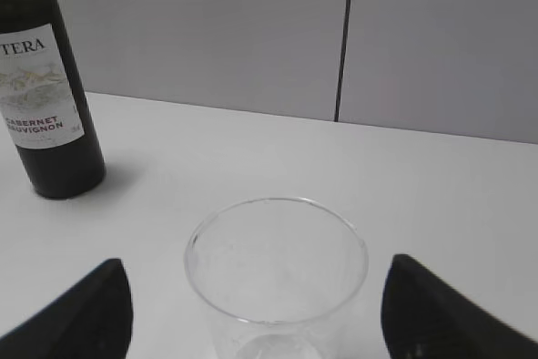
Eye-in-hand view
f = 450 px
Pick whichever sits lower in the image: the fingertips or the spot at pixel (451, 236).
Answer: The fingertips.
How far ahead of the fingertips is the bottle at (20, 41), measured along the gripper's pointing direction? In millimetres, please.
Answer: 202 millimeters.
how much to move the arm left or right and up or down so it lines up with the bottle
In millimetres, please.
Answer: Left: 146 millimeters and up: 48 millimeters.
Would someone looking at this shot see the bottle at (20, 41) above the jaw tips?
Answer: Yes.
